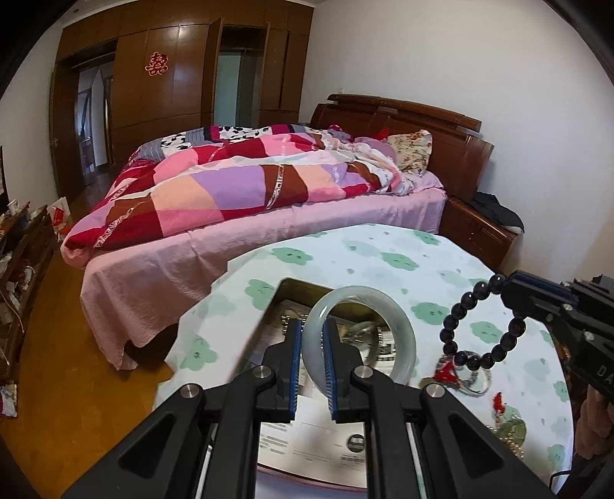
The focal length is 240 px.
What depth would a depth sensor at the camera report for the tin @ (x=286, y=286)?
Answer:
0.274 m
Estimate the distance from the camera to the table @ (x=384, y=257).
Answer:
0.405 m
I'm wondering how far the tin @ (x=286, y=286) is from the table @ (x=384, y=257).
Answer:
0.210 m
Looking at this photo, what's the depth of the spot at pixel (x=174, y=311)?
Answer:
0.699 m
What's the depth of the spot at pixel (x=114, y=307) in this frame?
Answer:
0.551 m
Range to the spot at pixel (x=387, y=258)?
Answer:
0.401 m
